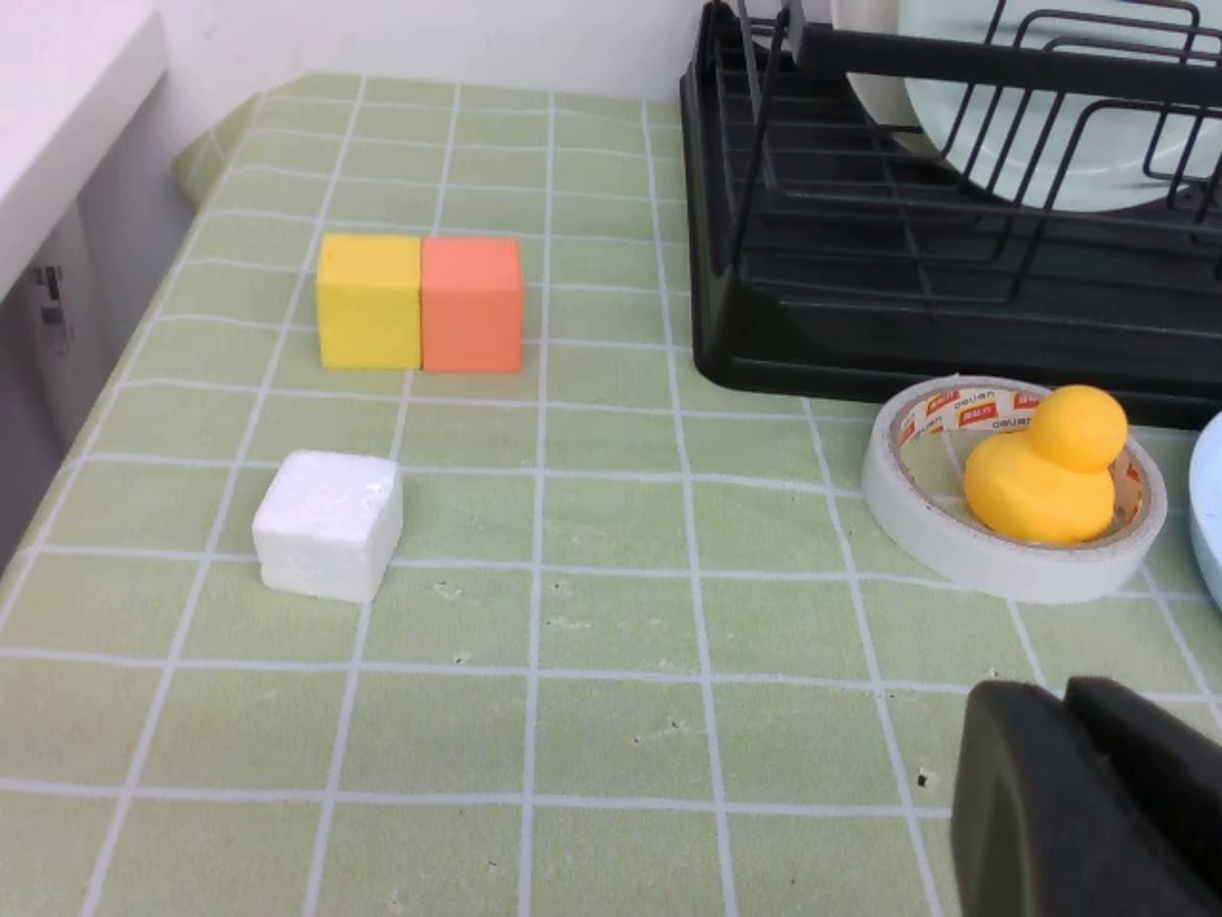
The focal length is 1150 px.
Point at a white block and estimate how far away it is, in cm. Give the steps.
Location: (327, 526)
Edge pixels: (256, 512), (399, 536)
Span in pixels = sqrt((399 - 256)^2 + (536 - 512)^2) = 145 px
Actual span: about 4.2 cm
Distance from the camera = focal length * actual span / span in pixels = 1150 * 4.2 / 145 = 33.3 cm
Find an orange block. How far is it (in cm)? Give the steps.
Location: (472, 300)
Edge pixels: (472, 237), (472, 371)
Span in pixels = 371 - 237 = 134 px
Actual span: about 4.9 cm
Distance from the camera = focal length * actual span / span in pixels = 1150 * 4.9 / 134 = 42.1 cm
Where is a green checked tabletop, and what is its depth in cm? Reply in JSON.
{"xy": [575, 650], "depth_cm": 32.5}
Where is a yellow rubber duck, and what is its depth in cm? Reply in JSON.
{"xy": [1047, 467], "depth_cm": 36.4}
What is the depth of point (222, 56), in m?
0.633
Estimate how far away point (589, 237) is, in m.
0.507
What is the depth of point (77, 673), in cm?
30.7
